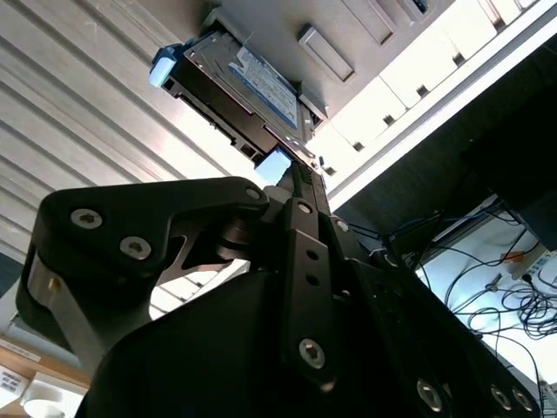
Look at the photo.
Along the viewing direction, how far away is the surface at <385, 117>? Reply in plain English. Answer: The depth is 34.3 centimetres.
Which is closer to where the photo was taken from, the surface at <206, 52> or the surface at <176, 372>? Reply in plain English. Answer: The closer one is the surface at <176, 372>.
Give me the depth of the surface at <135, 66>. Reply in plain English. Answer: Somewhere near 32.1 centimetres.
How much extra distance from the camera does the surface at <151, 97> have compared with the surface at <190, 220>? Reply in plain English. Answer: The surface at <151, 97> is farther by 24.1 centimetres.
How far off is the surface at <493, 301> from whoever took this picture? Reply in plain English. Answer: 143.6 centimetres from the camera.
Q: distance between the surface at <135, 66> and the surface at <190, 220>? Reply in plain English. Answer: 28.5 centimetres or so.
